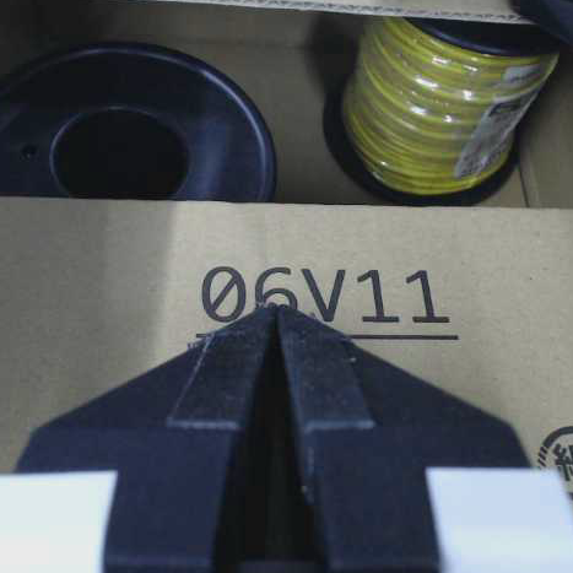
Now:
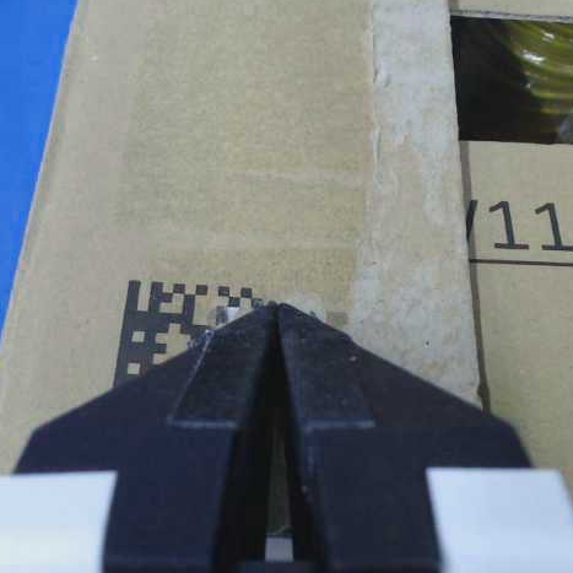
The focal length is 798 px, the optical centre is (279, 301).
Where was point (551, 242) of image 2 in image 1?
[423, 313]
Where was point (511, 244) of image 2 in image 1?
[380, 317]
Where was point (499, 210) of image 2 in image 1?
[368, 280]
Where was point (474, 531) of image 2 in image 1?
on the gripper
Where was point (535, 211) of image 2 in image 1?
[406, 280]
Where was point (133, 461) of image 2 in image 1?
on the gripper
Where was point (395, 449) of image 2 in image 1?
on the gripper
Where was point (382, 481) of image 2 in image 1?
on the gripper
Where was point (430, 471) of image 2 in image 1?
on the gripper
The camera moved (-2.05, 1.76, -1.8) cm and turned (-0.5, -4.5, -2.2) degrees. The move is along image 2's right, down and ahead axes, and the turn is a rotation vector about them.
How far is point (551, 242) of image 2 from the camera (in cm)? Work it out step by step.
Match in image 1: (423, 313)
Lens distortion: small
Without the rotation = (423, 313) rotated by (0.5, 4.5, 2.2) degrees = (488, 313)
Parallax in y = 313 - 242 = 71 px
Pixels from centre = 313 - 301 = 12 px
Depth = (focal length * move down - pixels from centre * move ahead) / parallax = (798 * 1.76 - 12 * (-1.8)) / 71 = (1404.48 - (-21.6)) / 71 = 1426.08 / 71 = 20.1 cm
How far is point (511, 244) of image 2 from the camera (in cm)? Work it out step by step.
Match in image 1: (380, 317)
Lens distortion: small
Without the rotation = (380, 317) rotated by (0.5, 4.5, 2.2) degrees = (444, 315)
Parallax in y = 315 - 244 = 71 px
Pixels from centre = 315 - 301 = 14 px
Depth = (focal length * move down - pixels from centre * move ahead) / parallax = (798 * 1.76 - 14 * (-1.8)) / 71 = (1404.48 - (-25.2)) / 71 = 1429.68 / 71 = 20.1 cm
